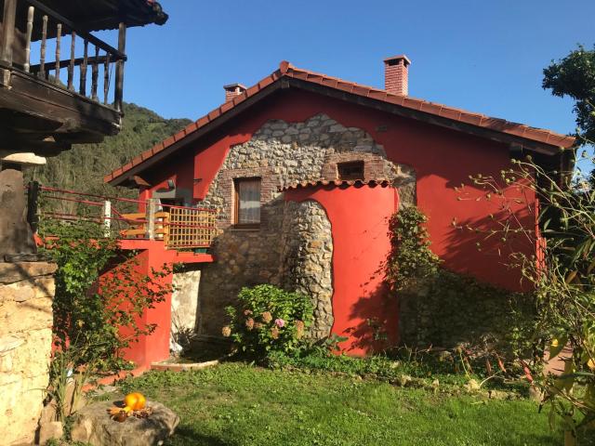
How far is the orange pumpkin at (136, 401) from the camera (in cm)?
479.7
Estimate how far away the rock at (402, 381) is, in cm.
638.3
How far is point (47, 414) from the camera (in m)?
4.473
